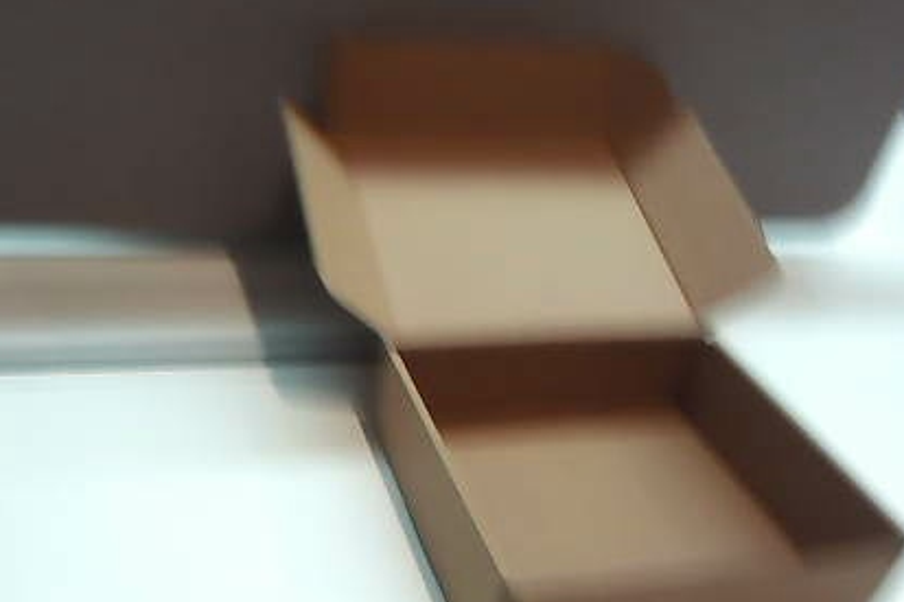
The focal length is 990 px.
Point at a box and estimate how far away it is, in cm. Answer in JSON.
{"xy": [532, 222], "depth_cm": 63.4}
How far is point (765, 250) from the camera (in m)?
0.605
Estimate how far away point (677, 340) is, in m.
0.598
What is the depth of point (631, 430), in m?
0.603
